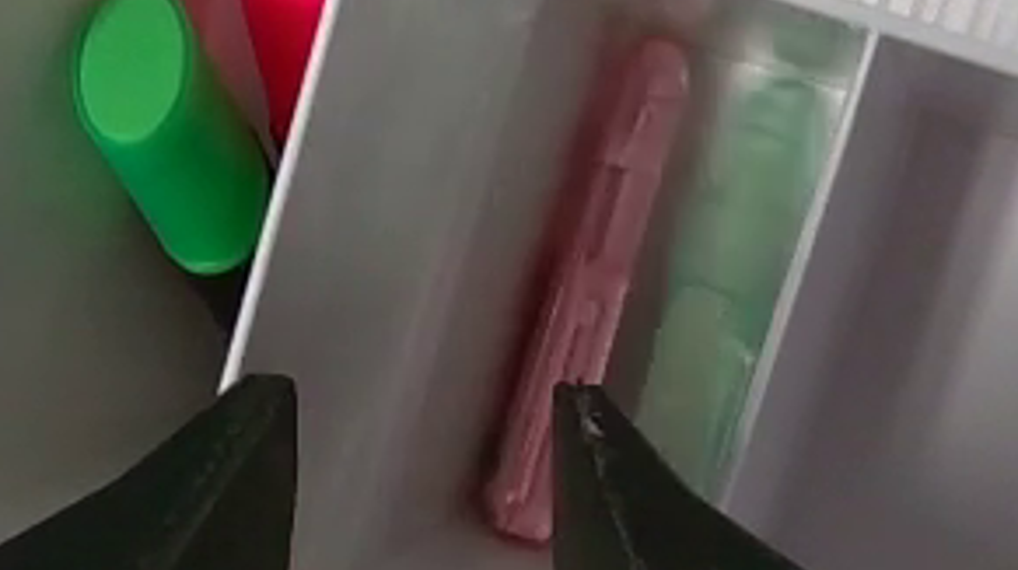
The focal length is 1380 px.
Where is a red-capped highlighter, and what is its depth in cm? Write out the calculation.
Position in the image: (589, 278)
Endpoints: (511, 536), (663, 42)
Size in the image = √((663 - 511)² + (536 - 42)²) = 517 px
Physical size ≈ 8.6 cm
Depth = focal length · physical size / size in the image = 1380 · 8.6 / 517 = 23.0 cm
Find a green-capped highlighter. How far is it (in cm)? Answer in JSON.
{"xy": [162, 120], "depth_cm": 16.4}
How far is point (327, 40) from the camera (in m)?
0.140
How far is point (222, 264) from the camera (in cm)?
19.0
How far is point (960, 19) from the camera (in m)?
0.225
